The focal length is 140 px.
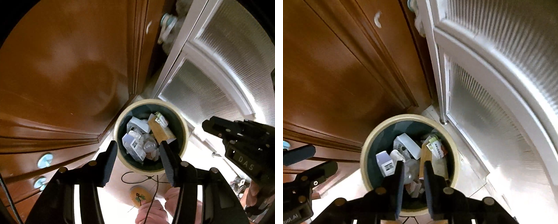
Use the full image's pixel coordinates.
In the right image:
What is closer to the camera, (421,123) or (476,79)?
(476,79)

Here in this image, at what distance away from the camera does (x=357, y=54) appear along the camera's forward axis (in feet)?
0.604

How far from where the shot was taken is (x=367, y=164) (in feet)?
0.985

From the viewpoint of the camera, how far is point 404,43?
0.738 feet

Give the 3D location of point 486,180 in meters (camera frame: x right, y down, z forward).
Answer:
(0.267, 0.260, 0.441)

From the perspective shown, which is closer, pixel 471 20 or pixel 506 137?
pixel 471 20

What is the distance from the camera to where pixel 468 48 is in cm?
13.3

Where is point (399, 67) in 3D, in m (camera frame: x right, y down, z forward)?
(-0.042, -0.093, 0.267)

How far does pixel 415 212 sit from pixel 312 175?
234 mm

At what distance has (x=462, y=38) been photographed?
0.131 metres

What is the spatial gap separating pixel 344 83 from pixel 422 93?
243 millimetres

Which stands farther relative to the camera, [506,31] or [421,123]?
[421,123]

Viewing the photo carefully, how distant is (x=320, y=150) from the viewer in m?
0.282

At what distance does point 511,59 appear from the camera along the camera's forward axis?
0.324 feet

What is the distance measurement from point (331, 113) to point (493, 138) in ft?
1.092

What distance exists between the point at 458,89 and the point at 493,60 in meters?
0.134

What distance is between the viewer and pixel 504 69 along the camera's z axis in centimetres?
10.8
